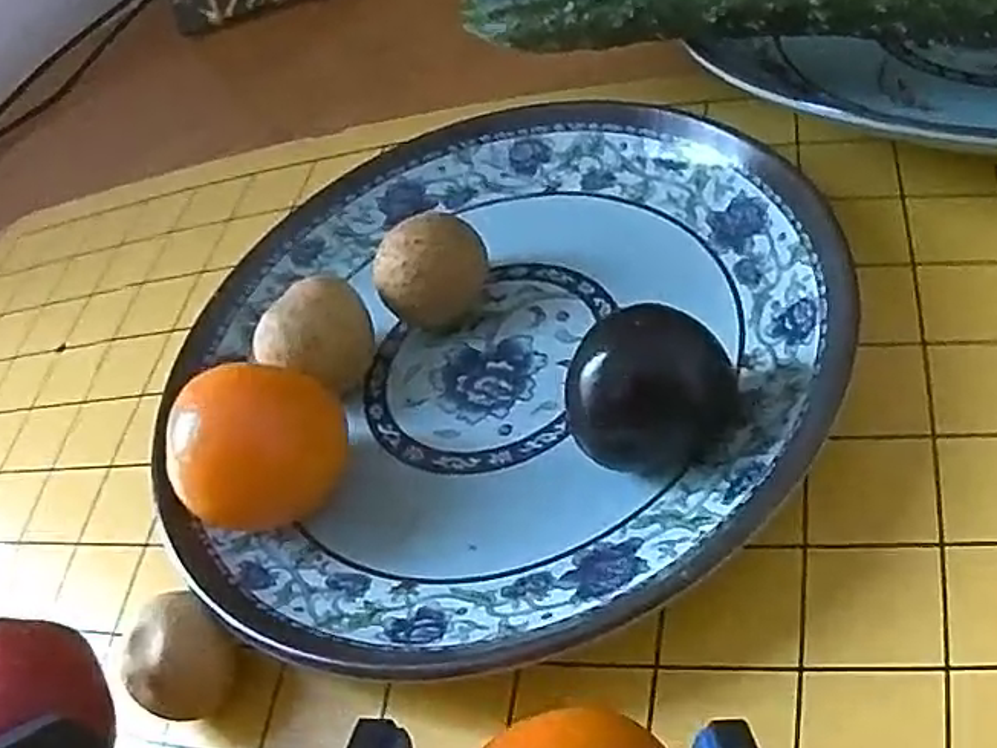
Query: If a scanner read this picture from top to bottom, which of the small brown fruit at [179, 652] or the dark plum would get scanned first?
Result: the dark plum
Query: If the dark plum slid sideways at a constant speed, which way, right or left, would get it out of the photo later?
Result: left
Query: Where should a robot be, right or left of the dark plum, to push it away from the side edge of the picture it's nearest?
Result: right
Query: To tow the small brown fruit at [179, 652] toward the nearer side edge of the picture, do you pull it right?
Result: no
